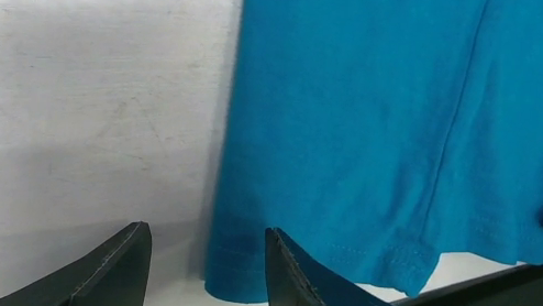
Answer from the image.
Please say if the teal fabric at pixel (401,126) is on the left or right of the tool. Right
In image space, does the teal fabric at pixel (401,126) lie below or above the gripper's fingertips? Above
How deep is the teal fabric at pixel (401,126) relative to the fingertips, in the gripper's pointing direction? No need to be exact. 5 centimeters
